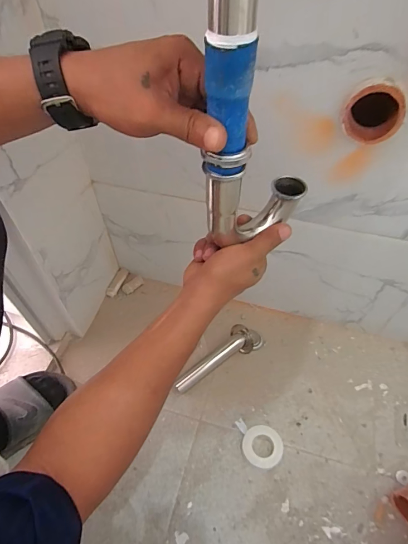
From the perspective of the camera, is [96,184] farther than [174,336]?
Yes

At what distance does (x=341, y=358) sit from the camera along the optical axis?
26.59 inches

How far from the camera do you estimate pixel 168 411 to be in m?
0.609

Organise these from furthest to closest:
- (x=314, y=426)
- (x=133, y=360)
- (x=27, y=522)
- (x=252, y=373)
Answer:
(x=252, y=373) > (x=314, y=426) > (x=133, y=360) > (x=27, y=522)

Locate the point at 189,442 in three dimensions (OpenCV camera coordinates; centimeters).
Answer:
(-2.6, 29.9, 57.3)

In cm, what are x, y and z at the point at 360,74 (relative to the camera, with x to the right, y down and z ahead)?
(16.6, -20.7, 38.3)

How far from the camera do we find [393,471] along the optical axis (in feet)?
1.771

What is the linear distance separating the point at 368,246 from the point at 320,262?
0.264 ft

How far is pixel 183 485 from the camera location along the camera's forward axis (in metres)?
0.529

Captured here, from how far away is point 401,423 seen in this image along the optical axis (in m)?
0.596

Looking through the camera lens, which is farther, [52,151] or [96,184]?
[96,184]

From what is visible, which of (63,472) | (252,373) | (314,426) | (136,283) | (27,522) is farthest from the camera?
(136,283)

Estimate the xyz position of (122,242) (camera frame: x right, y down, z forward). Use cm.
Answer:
(-17.4, -6.1, 73.0)

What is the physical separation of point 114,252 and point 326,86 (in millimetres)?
515

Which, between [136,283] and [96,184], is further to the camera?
[136,283]

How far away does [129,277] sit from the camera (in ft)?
2.560

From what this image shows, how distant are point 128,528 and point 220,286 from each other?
422 millimetres

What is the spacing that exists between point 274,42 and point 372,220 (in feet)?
0.888

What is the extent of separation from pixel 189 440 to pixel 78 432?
1.040ft

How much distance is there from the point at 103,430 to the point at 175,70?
0.310 metres

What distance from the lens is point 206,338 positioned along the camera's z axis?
69.5 centimetres

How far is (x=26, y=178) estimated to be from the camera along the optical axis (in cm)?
46.9

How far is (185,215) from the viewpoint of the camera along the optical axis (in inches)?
23.98
